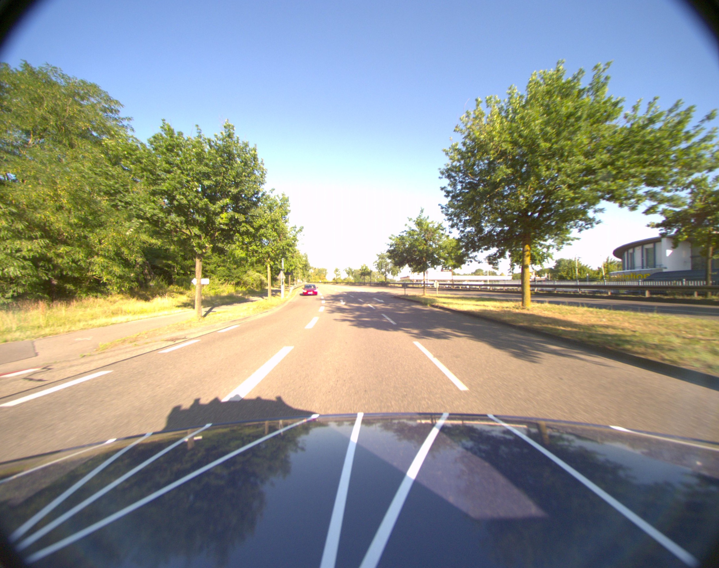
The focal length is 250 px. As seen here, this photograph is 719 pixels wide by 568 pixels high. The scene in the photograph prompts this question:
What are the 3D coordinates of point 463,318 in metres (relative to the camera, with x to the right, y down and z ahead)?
(4.40, 1.38, 10.83)

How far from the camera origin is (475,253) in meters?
12.7

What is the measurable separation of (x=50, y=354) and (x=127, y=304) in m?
10.2

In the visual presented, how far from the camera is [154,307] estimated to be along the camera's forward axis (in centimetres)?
1608

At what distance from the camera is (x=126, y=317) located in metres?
12.7

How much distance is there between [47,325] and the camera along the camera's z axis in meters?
10.3

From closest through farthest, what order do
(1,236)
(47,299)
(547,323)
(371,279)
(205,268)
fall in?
(547,323), (1,236), (47,299), (205,268), (371,279)

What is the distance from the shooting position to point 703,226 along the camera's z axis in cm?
1230

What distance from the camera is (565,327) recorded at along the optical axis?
25.1ft

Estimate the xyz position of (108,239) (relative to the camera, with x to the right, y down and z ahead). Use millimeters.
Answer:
(-13532, -2511, 13508)

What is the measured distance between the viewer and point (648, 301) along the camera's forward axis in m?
14.1

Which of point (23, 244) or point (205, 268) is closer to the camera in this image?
point (23, 244)

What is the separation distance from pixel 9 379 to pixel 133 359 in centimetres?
197

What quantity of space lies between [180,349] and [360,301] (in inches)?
630

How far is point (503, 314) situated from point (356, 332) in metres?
6.48

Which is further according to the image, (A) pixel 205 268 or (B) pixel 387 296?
(A) pixel 205 268

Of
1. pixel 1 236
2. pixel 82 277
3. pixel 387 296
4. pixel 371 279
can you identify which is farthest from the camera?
pixel 371 279

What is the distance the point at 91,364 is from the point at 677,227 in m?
24.8

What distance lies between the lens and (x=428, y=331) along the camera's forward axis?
8542 millimetres

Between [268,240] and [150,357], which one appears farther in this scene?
[268,240]

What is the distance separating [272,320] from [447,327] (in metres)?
8.49

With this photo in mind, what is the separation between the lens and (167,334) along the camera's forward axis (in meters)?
9.36

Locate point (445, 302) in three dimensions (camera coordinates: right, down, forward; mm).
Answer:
(5790, 1061, 17210)
